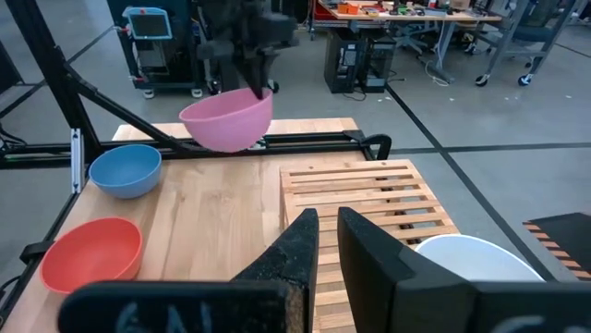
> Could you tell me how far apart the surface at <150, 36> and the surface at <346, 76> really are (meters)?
1.882 meters.
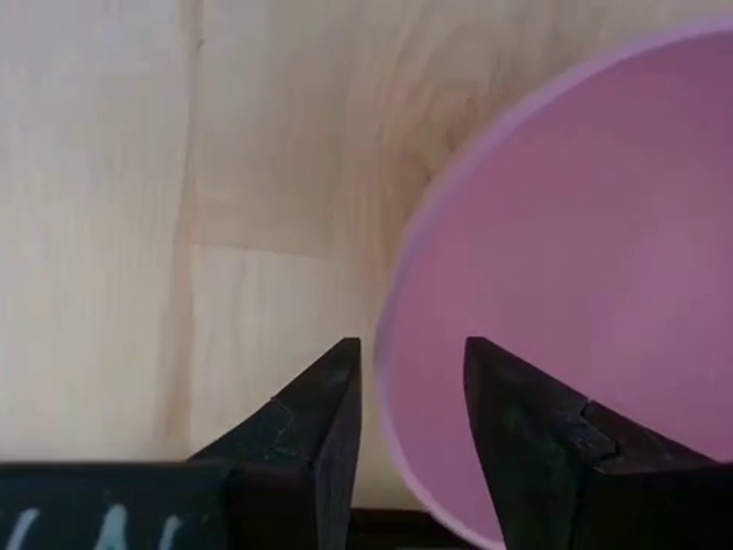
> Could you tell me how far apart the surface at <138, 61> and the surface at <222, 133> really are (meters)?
0.031 meters.
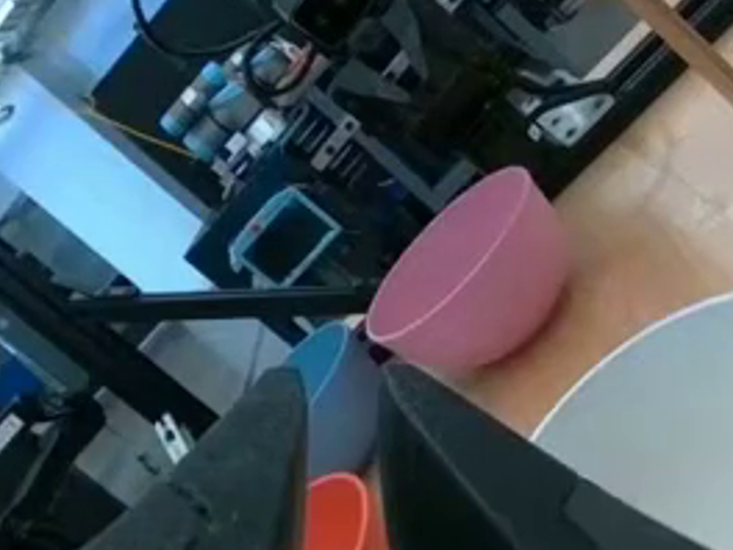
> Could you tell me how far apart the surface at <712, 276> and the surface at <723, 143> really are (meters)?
0.133 meters.
